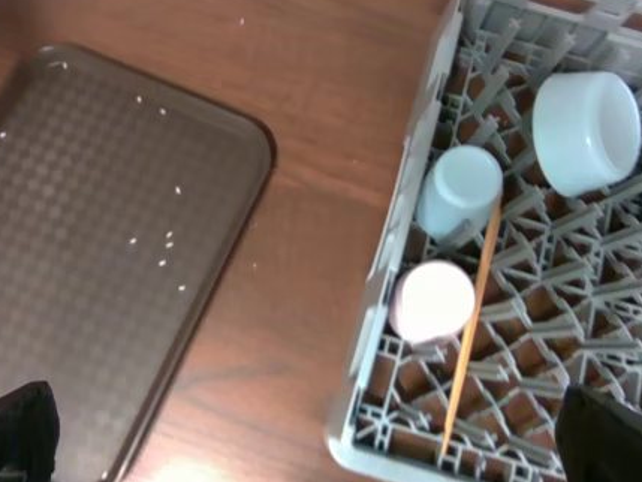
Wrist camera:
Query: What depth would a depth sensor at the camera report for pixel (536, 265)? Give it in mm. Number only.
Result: 488
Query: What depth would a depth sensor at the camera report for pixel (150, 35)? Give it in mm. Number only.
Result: 549
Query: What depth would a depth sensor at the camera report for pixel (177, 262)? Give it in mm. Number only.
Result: 490
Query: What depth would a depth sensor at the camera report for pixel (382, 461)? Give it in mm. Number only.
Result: 422
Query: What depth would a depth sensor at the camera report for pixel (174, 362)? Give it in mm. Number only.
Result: 467
